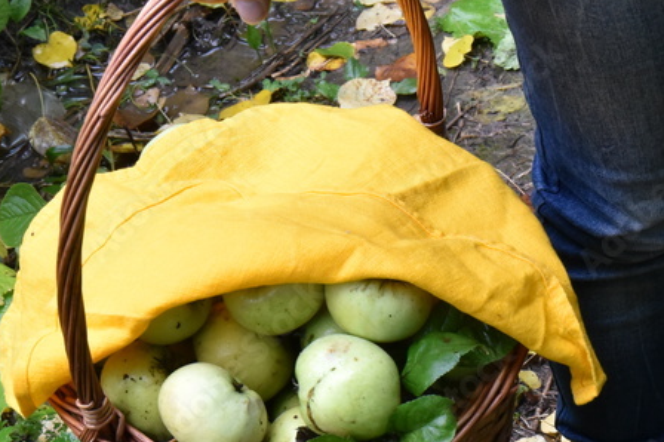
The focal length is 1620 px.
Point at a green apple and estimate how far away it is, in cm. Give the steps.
Location: (380, 309)
Edge pixels: (328, 304), (430, 312)
Size in pixels = sqrt((430 - 328)^2 + (312 - 304)^2) = 102 px
Real size ≈ 6.7 cm
Depth = focal length * real size / size in pixels = 1620 * 6.7 / 102 = 106.4 cm
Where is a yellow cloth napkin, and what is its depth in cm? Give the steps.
Location: (292, 233)
Edge pixels: (21, 251), (537, 224)
Size in pixels = sqrt((537 - 21)^2 + (251 - 224)^2) = 517 px
Real size ≈ 34.1 cm
Depth = focal length * real size / size in pixels = 1620 * 34.1 / 517 = 106.9 cm
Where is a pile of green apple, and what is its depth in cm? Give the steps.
Location: (270, 368)
Edge pixels: (110, 401), (430, 315)
Size in pixels = sqrt((430 - 110)^2 + (401 - 315)^2) = 331 px
Real size ≈ 22.0 cm
Depth = focal length * real size / size in pixels = 1620 * 22.0 / 331 = 107.7 cm
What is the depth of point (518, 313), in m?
1.035
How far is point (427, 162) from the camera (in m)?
1.115
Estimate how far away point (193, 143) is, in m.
1.126
